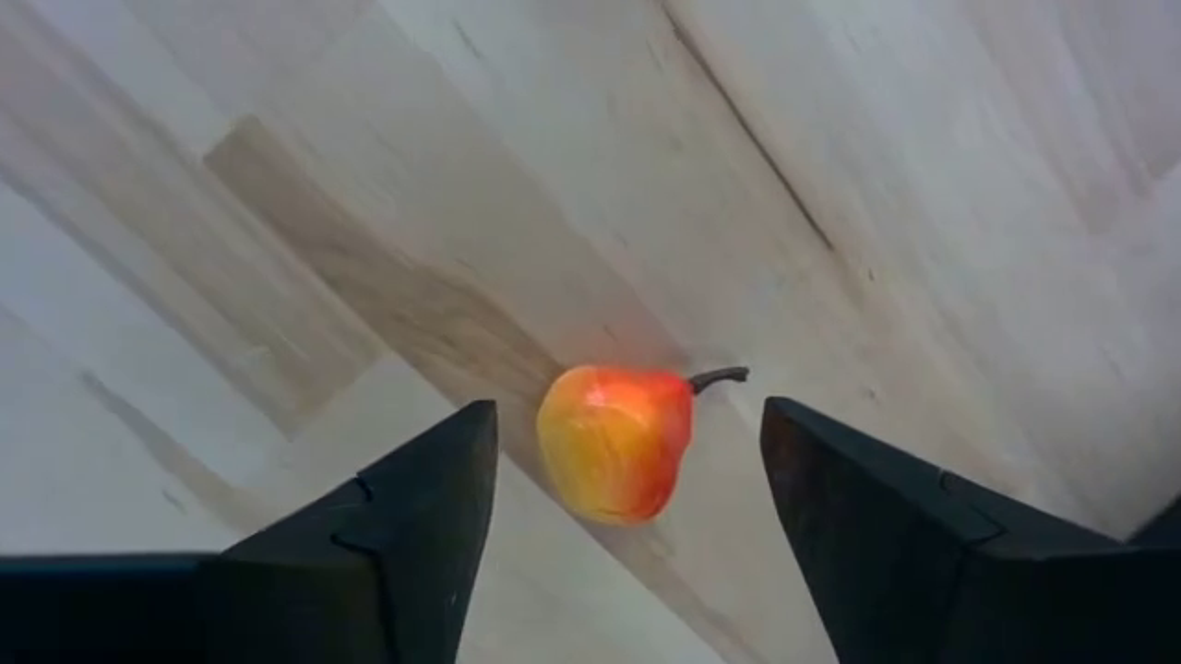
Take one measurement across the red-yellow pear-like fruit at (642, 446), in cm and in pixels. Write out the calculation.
Physical size ≈ 2.8 cm
Edge pixels: (641, 523), (643, 371)
Size in the image = √((643 - 641)² + (523 - 371)²) = 152 px
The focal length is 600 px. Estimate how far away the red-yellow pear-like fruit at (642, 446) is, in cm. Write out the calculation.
Depth = focal length · physical size / size in the image = 600 · 2.8 / 152 = 11.1 cm
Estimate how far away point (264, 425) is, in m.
0.121
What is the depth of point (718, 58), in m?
0.117
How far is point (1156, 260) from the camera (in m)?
0.143
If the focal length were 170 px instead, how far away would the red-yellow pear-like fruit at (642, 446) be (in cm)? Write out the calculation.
Depth = focal length · physical size / size in the image = 170 · 2.8 / 152 = 3.1 cm
